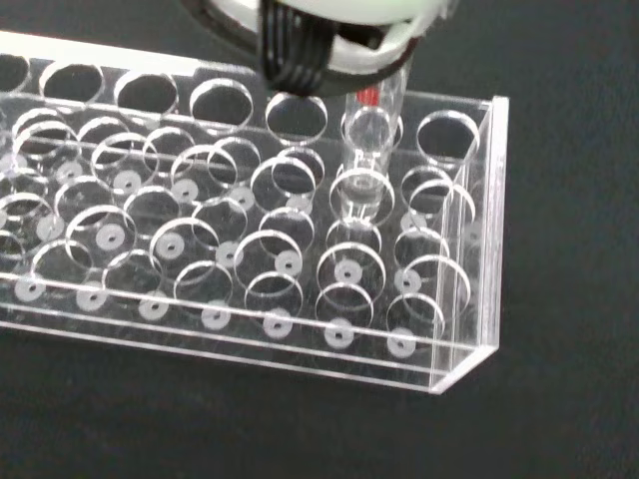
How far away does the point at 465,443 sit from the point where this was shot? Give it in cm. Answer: It's about 22.5 cm away.
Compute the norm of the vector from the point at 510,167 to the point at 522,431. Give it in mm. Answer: That's roughly 114 mm.
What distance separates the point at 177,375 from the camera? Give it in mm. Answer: I'd estimate 230 mm.
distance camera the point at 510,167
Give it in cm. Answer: That's 27.4 cm.
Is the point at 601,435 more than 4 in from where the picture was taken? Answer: Yes.
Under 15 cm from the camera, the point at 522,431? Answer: No.
